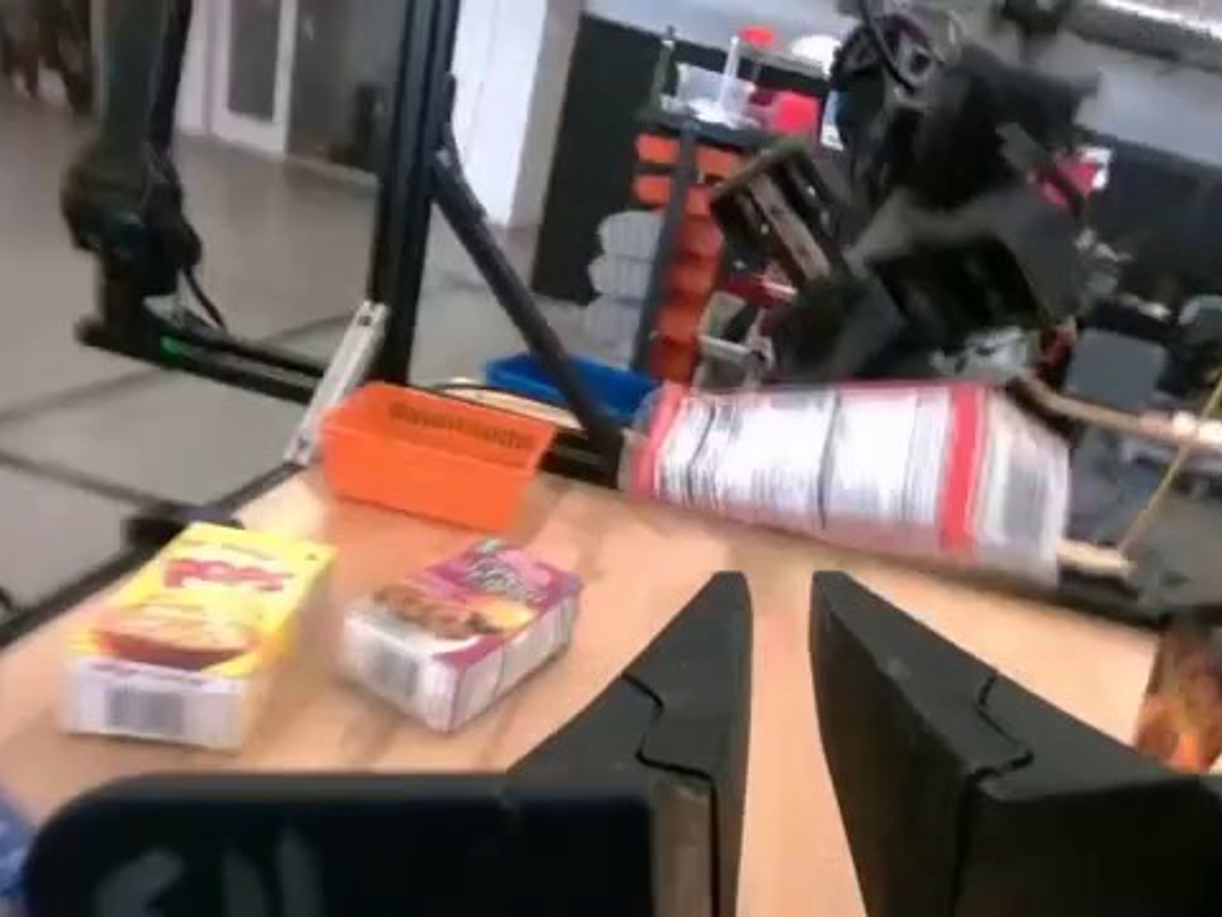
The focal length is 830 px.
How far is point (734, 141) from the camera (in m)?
2.49
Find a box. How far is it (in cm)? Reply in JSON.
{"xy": [176, 653], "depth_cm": 34.1}
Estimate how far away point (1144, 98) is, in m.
4.09
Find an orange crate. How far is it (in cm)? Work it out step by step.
Position in the image: (431, 457)
Edges: (323, 428), (528, 479)
Span in the image = √((528 − 323)² + (479 − 428)²) = 211 px
True span ≈ 14.4 cm
Depth = focal length × true span ÷ span in the image = 830 × 14.4 ÷ 211 = 56.6 cm
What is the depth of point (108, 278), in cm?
69.6
